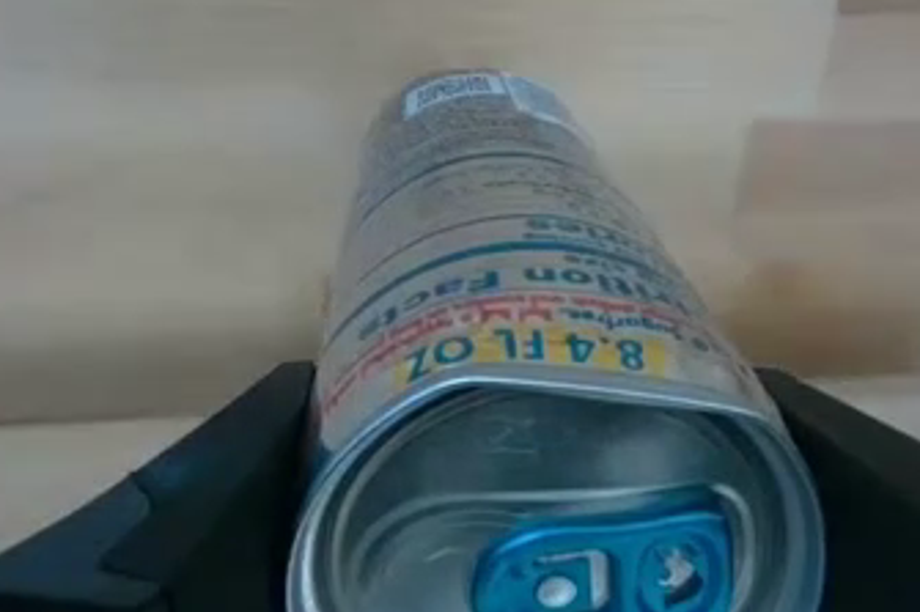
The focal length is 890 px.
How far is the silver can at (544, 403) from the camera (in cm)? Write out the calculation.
Real size ≈ 4.1 cm
Edge pixels: (314, 403), (770, 403)
Size in pixels = 770 - 314 = 456 px
Depth = focal length · real size / size in pixels = 890 · 4.1 / 456 = 8.0 cm
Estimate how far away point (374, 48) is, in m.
0.231
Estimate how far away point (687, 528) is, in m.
0.080
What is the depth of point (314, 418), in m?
0.088
